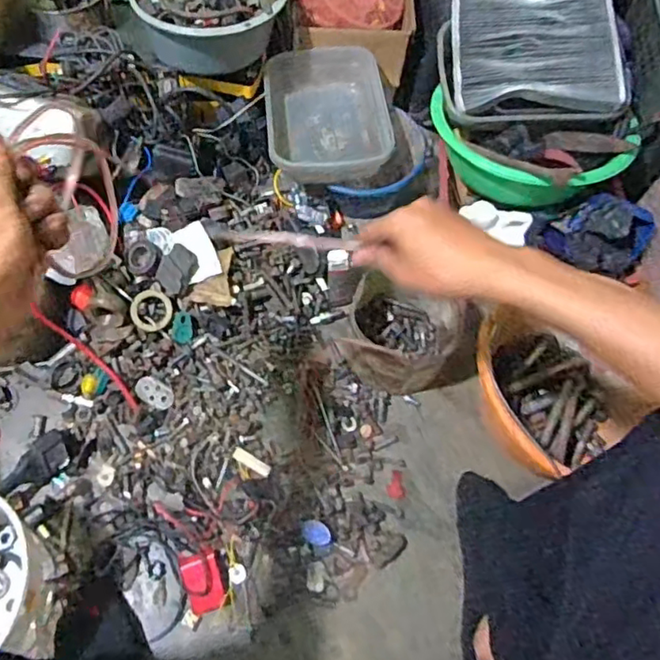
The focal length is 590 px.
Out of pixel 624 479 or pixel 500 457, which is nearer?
pixel 624 479

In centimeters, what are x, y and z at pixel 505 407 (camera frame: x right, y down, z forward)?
(17.9, 7.1, 69.5)

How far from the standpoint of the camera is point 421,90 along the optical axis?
1.019m

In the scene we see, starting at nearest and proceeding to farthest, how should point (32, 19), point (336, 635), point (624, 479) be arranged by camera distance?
point (624, 479), point (336, 635), point (32, 19)

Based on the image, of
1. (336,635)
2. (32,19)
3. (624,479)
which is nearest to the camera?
(624,479)

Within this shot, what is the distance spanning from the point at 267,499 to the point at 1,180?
544 mm

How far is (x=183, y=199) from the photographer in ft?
2.854

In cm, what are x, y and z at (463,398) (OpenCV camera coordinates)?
(17.0, 7.9, 86.9)

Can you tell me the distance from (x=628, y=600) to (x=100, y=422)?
0.602 meters

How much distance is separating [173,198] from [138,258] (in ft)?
0.387

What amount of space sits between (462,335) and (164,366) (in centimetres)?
40.1

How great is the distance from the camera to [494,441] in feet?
2.802

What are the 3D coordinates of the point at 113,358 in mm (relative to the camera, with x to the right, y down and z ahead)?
(-301, 31, 800)

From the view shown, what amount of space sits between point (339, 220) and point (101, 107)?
41.3 centimetres

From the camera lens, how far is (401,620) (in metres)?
0.763

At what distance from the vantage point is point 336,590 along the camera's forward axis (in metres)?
0.761

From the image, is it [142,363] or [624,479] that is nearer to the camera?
[624,479]

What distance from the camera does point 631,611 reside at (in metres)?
0.471

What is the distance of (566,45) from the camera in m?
0.813

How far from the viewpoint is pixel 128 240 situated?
83.5 centimetres

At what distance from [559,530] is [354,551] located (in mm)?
321

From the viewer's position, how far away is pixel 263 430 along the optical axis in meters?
0.818

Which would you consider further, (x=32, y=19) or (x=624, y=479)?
(x=32, y=19)
